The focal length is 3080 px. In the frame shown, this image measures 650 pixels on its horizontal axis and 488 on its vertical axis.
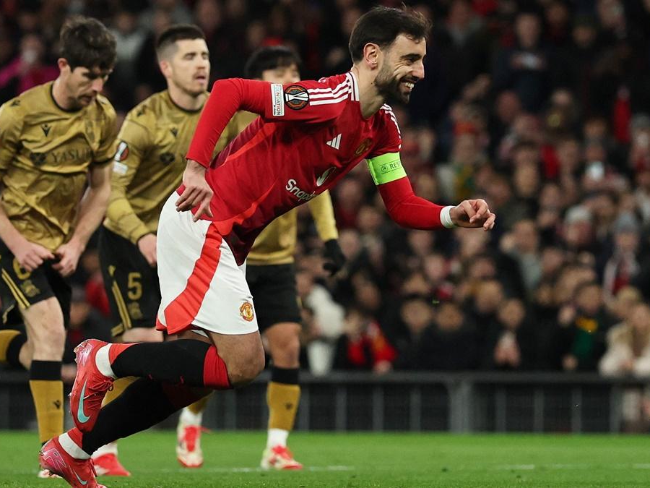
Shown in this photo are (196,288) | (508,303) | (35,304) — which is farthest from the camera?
(508,303)

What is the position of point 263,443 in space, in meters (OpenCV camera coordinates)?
(-0.52, 1.69, 26.14)

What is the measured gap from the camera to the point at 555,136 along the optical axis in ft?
112

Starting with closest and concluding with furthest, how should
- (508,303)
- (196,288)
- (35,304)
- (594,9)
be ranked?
(196,288)
(35,304)
(508,303)
(594,9)

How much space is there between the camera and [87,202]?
18967 millimetres

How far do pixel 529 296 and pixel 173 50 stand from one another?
1167 cm

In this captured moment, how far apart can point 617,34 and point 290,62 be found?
15.9m

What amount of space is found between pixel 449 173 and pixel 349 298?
2.91 meters

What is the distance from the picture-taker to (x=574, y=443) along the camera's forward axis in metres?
25.5

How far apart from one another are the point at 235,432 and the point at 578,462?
954 centimetres

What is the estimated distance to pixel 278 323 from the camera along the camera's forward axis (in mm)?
19920

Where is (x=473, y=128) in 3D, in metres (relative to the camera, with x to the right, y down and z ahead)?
(1.68, -1.31, 34.87)

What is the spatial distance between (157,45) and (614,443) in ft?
23.7

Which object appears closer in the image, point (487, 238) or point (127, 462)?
point (127, 462)

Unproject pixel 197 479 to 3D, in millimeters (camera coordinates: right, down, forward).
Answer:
(-684, 1263, 16524)

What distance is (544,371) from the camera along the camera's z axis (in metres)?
28.7

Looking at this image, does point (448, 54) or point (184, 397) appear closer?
point (184, 397)

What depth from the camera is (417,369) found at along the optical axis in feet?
97.4

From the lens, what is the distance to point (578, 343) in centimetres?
2867

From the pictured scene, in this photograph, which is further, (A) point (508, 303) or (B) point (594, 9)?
(B) point (594, 9)

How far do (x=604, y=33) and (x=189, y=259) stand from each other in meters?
22.3

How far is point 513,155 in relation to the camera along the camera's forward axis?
33.4 meters

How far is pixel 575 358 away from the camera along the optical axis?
28611 millimetres
